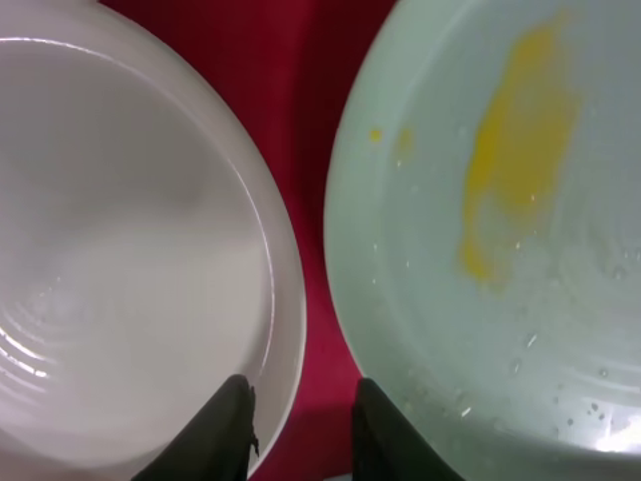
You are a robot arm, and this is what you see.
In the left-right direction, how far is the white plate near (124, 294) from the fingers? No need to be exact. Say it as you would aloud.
left by six centimetres
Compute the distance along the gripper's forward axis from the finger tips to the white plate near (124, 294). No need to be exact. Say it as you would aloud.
six centimetres
